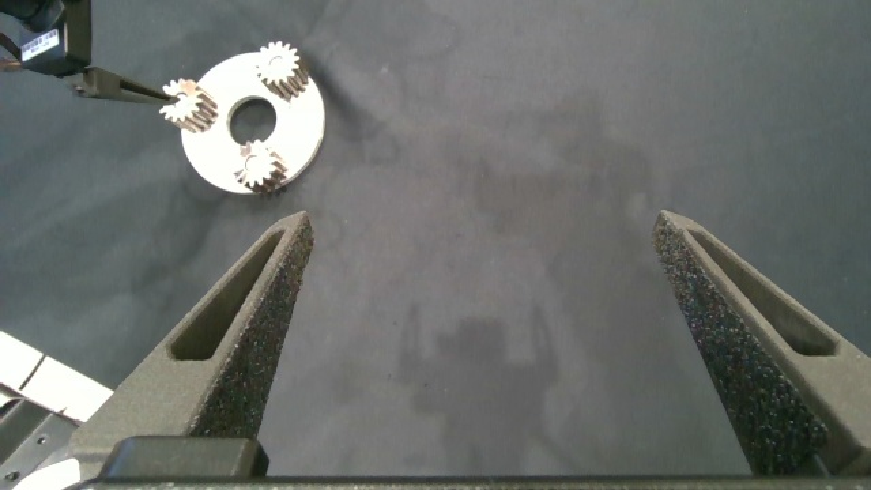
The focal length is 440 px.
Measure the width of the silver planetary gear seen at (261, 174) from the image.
4 cm
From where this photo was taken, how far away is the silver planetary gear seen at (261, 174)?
39 cm
